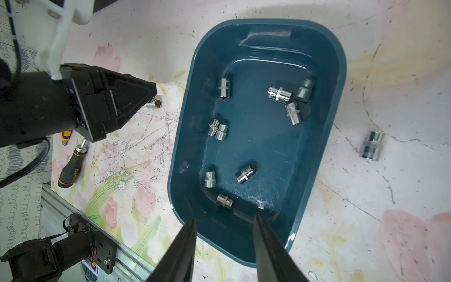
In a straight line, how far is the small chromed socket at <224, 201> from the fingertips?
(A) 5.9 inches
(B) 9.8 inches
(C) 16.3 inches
(A)
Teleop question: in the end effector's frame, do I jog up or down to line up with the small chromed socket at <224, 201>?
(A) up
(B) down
(B)
